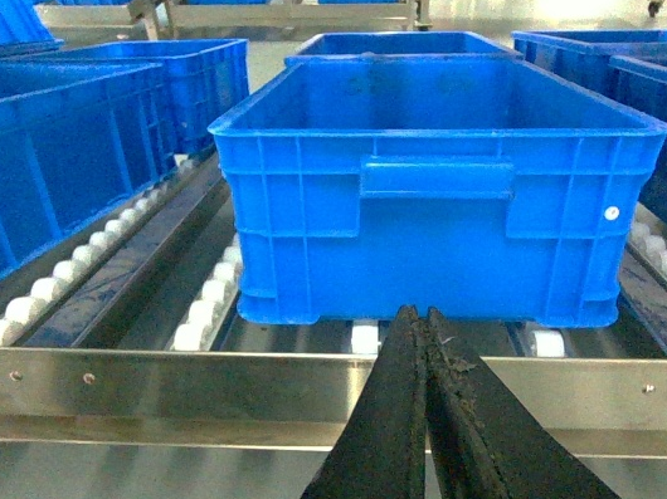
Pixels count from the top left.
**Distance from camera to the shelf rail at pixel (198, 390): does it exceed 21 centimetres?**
yes

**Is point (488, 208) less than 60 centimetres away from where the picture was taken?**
yes

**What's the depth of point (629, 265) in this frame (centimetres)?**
approx. 45.4 centimetres

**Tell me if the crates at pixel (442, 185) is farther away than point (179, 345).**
no

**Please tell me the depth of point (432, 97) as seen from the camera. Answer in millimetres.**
approx. 730 millimetres

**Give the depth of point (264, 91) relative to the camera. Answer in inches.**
approx. 20.2 inches

